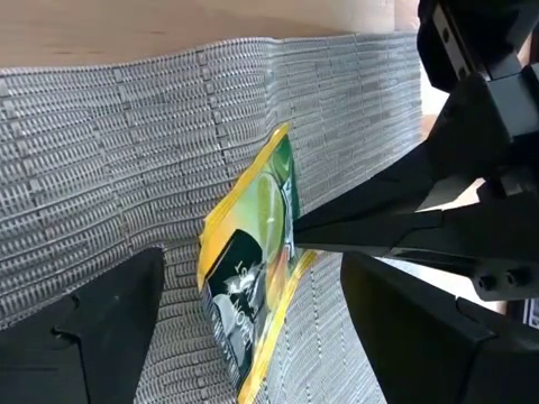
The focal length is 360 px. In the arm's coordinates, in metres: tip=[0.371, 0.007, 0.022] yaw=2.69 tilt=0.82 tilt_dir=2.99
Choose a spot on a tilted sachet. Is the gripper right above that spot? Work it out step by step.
Tilted sachet: pixel (249, 269)
Going straight down, the gripper lands at: (237, 262)
Error right in the image ≈ 0.007 m
Error up in the image ≈ -0.005 m
Image right, in the arm's axes = (cos(yaw), sin(yaw)) = (cos(2.69), sin(2.69)) = (-0.900, 0.436)
Image up, in the arm's axes = (-sin(yaw), cos(yaw)) = (-0.436, -0.900)
Move = error right × image right + error up × image up = 0.007 × (-0.900, 0.436) + (-0.005) × (-0.436, -0.900) = (-0.004, 0.008) m
Target = tip + move = (0.371, 0.007) + (-0.004, 0.008) = (0.367, 0.015) m
Length of the move = √((-0.004)² + 0.008²) = 0.009 m
Lined up (within 0.02 m)? 0.009 < 0.02, so yes
